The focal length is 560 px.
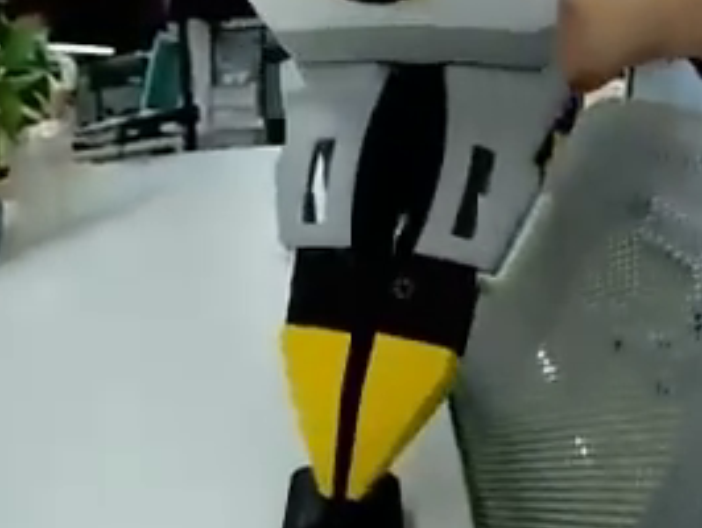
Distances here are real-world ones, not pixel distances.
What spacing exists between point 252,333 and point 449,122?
8.11 inches

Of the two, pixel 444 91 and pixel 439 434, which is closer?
pixel 444 91

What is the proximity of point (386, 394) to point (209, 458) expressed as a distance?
3.79 inches

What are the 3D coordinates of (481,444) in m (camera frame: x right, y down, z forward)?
(0.056, 0.075, 0.224)

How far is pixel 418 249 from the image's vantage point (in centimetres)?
15.6

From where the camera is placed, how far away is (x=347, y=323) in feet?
0.523

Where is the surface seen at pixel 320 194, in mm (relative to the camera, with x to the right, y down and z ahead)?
(-10, -23, 182)

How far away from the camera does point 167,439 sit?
0.221m

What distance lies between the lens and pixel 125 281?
0.432 meters

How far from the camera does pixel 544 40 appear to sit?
0.134 meters

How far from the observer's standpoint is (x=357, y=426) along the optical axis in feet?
0.500

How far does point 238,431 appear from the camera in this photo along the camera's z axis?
22.8 centimetres

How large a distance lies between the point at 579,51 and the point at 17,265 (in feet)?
1.805

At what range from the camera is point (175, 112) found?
5.202 feet

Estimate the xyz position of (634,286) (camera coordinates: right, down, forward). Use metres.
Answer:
(0.107, 0.002, 0.195)

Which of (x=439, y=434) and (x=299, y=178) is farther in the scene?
(x=439, y=434)

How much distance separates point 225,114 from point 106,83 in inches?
58.19

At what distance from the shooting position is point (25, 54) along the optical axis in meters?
0.564

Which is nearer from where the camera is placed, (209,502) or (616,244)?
(209,502)

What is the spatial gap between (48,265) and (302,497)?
1.474ft

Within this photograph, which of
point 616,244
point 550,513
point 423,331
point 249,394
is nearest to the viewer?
point 423,331

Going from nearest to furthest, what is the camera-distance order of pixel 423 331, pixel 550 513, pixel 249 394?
1. pixel 423 331
2. pixel 550 513
3. pixel 249 394

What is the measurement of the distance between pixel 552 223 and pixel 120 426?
222 mm
